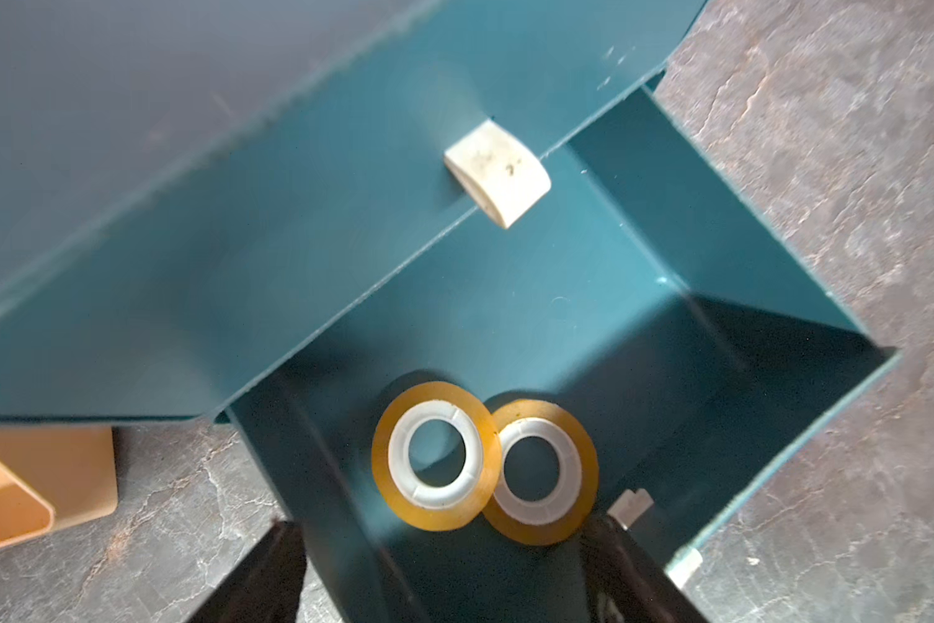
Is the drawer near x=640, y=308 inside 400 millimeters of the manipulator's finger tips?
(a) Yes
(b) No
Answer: (a)
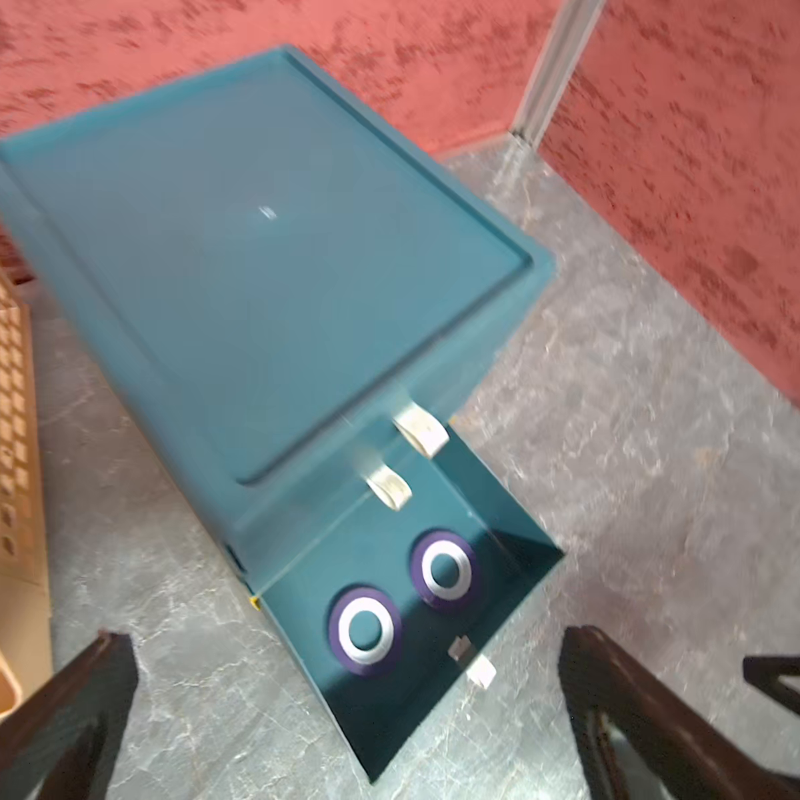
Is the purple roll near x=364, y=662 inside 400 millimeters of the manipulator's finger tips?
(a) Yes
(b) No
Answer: (a)
